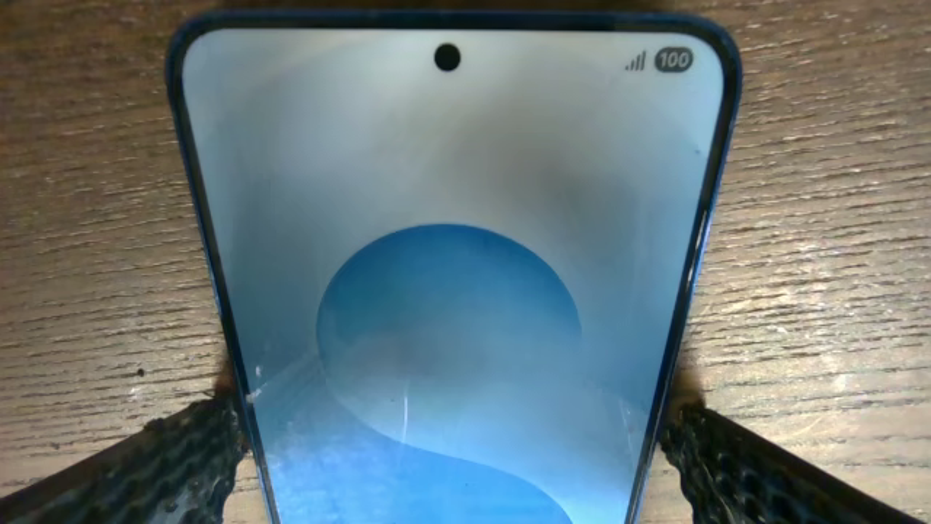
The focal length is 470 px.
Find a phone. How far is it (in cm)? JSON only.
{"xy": [454, 165], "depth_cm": 7.1}
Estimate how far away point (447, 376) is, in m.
0.086
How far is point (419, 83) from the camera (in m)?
0.066
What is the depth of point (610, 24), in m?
0.064
